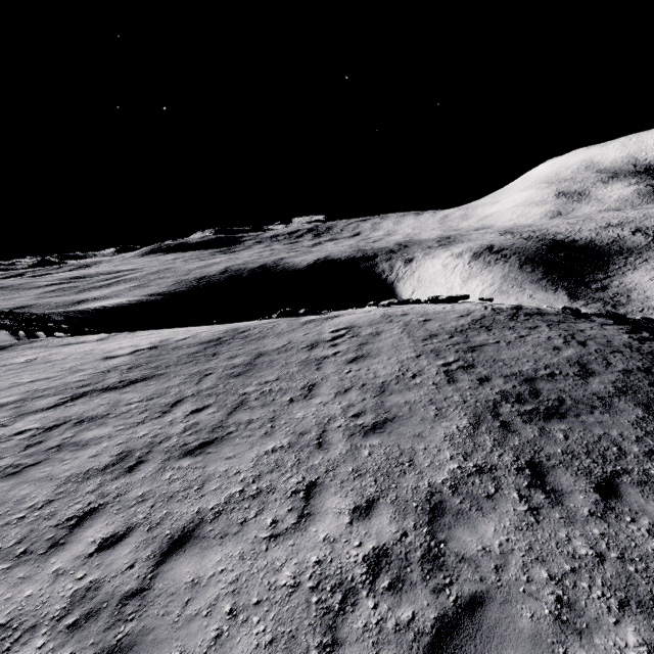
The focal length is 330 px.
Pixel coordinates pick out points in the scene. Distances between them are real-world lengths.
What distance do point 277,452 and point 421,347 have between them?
697cm

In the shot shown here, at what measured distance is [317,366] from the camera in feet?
37.4

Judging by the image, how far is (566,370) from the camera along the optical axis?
9.71m

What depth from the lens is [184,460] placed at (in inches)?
283

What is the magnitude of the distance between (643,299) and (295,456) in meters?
65.9

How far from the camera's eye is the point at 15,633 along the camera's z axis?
4188mm

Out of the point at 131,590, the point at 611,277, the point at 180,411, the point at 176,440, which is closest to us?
the point at 131,590

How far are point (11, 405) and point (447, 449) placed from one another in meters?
13.9

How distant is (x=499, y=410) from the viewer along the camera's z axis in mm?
7898

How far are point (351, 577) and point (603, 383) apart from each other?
8.69 meters

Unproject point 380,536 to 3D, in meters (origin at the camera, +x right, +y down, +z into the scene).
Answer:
(0.81, 3.17, 4.93)

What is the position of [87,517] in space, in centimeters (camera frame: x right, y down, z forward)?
(-434, 345, 592)

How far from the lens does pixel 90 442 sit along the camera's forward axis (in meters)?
8.30

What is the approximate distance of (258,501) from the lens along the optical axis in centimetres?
584

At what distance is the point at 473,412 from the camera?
309 inches

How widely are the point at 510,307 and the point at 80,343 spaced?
24.2m

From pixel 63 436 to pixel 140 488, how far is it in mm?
4038

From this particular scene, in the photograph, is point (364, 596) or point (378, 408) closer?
point (364, 596)

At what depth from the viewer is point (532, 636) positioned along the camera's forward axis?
364 centimetres

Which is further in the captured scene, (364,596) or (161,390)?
(161,390)

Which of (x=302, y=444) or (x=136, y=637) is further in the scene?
(x=302, y=444)

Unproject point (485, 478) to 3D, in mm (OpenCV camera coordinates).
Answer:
(2842, 2714, 5848)

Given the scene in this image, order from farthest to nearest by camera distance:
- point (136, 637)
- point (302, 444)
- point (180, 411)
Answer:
point (180, 411) → point (302, 444) → point (136, 637)
